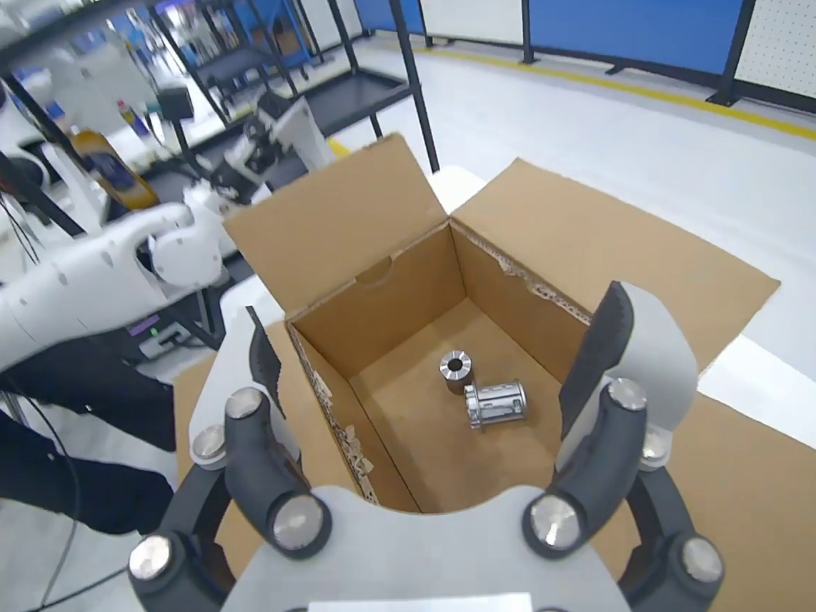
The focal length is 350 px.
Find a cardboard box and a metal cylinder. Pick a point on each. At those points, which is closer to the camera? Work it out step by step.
Cardboard box: pixel (382, 283), depth: about 43.5 cm
Metal cylinder: pixel (493, 404), depth: about 39.3 cm
Depths: 39.3 < 43.5
Closer: metal cylinder
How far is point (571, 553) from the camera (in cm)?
5.5
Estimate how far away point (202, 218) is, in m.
0.429
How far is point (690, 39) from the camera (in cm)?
173.9
